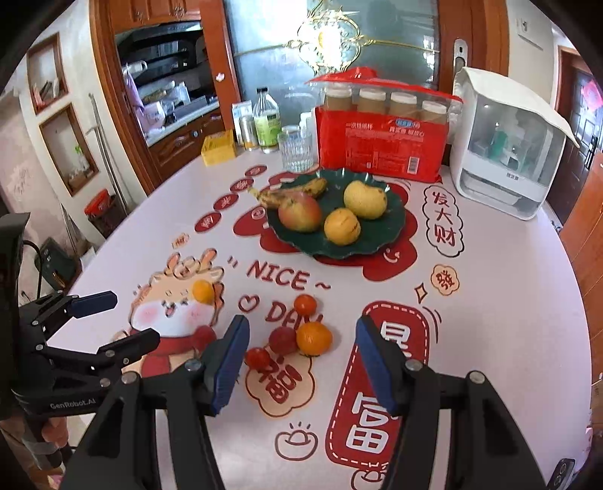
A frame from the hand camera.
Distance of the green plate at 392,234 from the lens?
Approximately 33.3 cm.

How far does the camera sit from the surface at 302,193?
Approximately 34.9 cm.

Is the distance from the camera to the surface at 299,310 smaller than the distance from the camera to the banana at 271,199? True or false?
True.

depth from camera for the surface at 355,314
Approximately 27.9 cm.

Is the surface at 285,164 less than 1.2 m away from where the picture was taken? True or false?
True.

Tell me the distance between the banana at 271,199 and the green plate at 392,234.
Approximately 20.4 cm.

